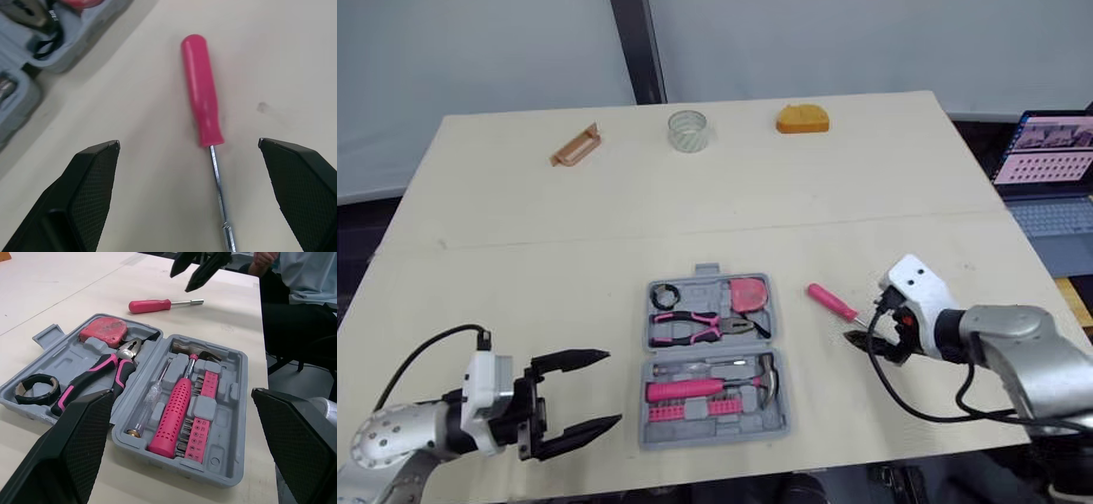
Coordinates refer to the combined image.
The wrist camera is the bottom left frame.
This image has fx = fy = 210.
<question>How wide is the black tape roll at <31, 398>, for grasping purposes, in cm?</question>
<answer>4.4 cm</answer>
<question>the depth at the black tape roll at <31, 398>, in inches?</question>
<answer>8.1 in</answer>
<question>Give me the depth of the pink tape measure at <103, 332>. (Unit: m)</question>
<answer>0.299 m</answer>
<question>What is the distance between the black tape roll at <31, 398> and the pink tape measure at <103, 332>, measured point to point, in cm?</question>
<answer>13.7 cm</answer>
